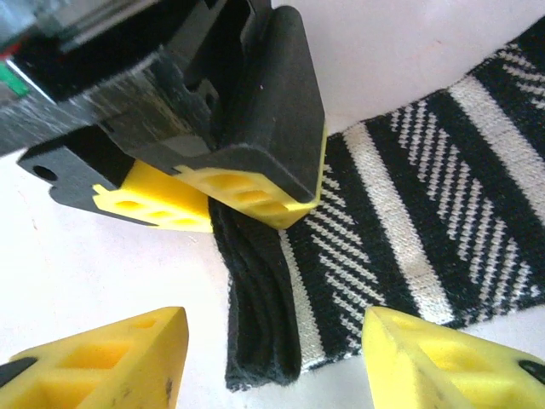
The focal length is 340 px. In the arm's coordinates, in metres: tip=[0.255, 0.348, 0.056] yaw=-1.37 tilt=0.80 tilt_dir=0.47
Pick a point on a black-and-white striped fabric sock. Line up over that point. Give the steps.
Black-and-white striped fabric sock: pixel (409, 231)
Where the gripper would land: (293, 321)
Error right in the image ≈ 0.042 m
Error up in the image ≈ 0.033 m
Image right, in the arm's axes = (cos(yaw), sin(yaw)) = (cos(-1.37), sin(-1.37)) = (0.199, -0.980)
Image up, in the arm's axes = (-sin(yaw), cos(yaw)) = (0.980, 0.199)
Move = error right × image right + error up × image up = 0.042 × (0.199, -0.980) + 0.033 × (0.980, 0.199) = (0.041, -0.035) m
New position = tip + move = (0.255, 0.348) + (0.041, -0.035) = (0.296, 0.313) m
Distance to move = √(0.041² + (-0.035)²) = 0.054 m
Already lined up (within 0.02 m)? 0.054 ≥ 0.02, so no
